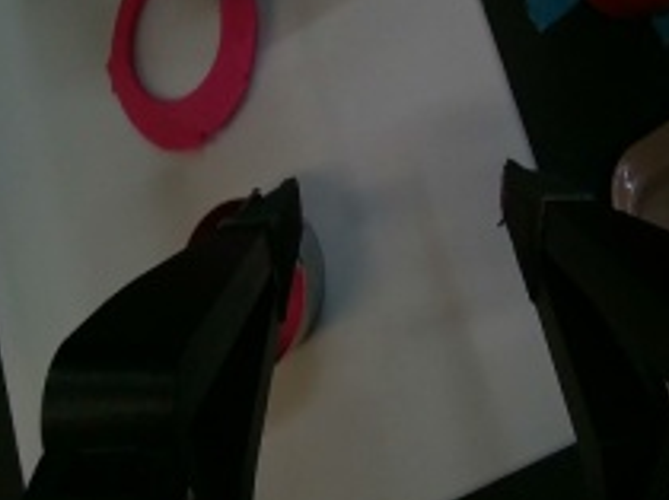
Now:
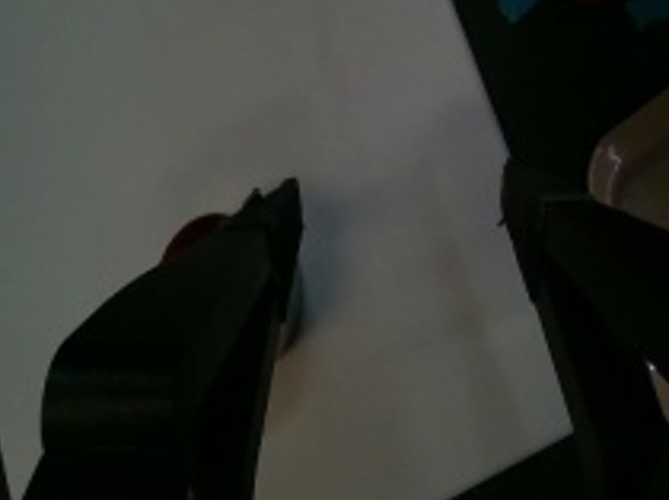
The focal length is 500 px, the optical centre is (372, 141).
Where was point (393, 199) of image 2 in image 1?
[416, 195]
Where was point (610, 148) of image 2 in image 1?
[633, 160]
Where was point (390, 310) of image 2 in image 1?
[409, 305]
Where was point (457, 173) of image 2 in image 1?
[481, 174]
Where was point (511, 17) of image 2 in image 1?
[539, 25]
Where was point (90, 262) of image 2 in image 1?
[108, 237]
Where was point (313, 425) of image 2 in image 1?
[328, 414]
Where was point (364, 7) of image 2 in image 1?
[394, 4]
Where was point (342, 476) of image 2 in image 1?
[355, 467]
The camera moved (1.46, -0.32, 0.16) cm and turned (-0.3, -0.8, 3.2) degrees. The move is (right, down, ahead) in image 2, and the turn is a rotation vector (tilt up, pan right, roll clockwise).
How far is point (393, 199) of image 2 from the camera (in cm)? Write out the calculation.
In image 1: (416, 195)
Lens distortion: small, but non-square pixels can throw off triangulation
Depth: about 22.0 cm
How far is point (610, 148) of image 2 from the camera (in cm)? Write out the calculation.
In image 1: (633, 160)
Lens distortion: small
With the camera's turn undone = (633, 160) rotated by (0.3, 0.8, -3.2) degrees = (643, 143)
Parallax in x = 643 - 610 = 33 px
Pixels from centre = 643 - 372 = 271 px
Depth = (focal length * move right - pixels from centre * move ahead) / parallax = (500 * 1.46 - 271 * 0.16) / 33 = (730 - 43.36) / 33 = 686.64 / 33 = 20.8 cm
